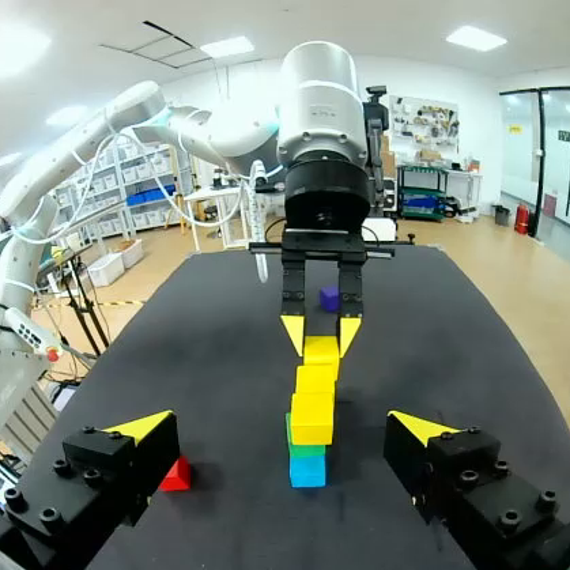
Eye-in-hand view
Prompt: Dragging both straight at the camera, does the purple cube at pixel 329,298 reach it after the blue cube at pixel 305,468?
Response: yes

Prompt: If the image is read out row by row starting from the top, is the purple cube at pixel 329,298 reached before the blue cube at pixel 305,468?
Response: yes

